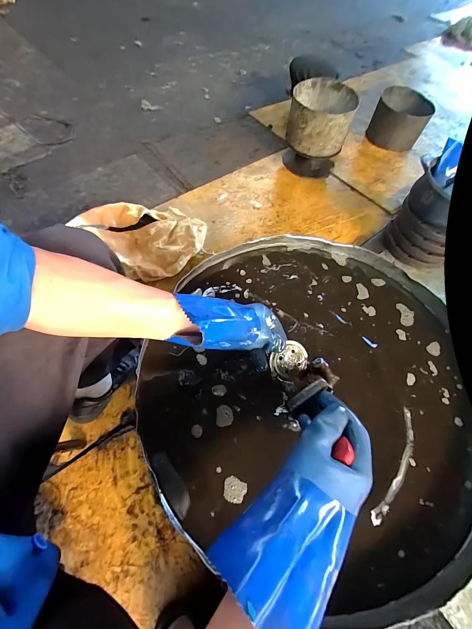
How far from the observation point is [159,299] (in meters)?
0.359

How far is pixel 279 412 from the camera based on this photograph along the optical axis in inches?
16.96

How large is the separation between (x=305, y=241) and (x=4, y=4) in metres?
2.371

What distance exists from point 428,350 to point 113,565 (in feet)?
2.685

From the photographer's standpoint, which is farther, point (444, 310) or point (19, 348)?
point (444, 310)

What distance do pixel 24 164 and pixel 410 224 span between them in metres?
1.530

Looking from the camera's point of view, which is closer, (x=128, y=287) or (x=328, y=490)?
(x=328, y=490)

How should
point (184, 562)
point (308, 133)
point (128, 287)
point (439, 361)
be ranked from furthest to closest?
1. point (308, 133)
2. point (184, 562)
3. point (439, 361)
4. point (128, 287)

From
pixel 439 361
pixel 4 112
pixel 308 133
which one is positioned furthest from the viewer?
pixel 4 112

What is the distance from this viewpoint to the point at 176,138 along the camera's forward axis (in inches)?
53.67

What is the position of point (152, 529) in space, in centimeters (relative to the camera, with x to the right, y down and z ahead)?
(-19.9, 51.1, 66.2)

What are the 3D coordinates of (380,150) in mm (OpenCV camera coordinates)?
(746, -843, 1436)

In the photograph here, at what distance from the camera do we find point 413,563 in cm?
35.2

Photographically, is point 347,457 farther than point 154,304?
No

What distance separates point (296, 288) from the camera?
55.4cm

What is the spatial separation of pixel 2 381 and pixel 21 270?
6.81 inches

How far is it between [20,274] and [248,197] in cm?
112.4

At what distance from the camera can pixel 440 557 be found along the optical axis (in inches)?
14.09

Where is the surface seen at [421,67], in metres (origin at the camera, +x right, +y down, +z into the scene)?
(1.241, -1.653, 1.863)

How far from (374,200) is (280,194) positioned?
0.419m

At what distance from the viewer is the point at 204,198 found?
121.7 centimetres

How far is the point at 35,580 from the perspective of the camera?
29.3 cm

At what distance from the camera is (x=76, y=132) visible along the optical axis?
1.264 metres
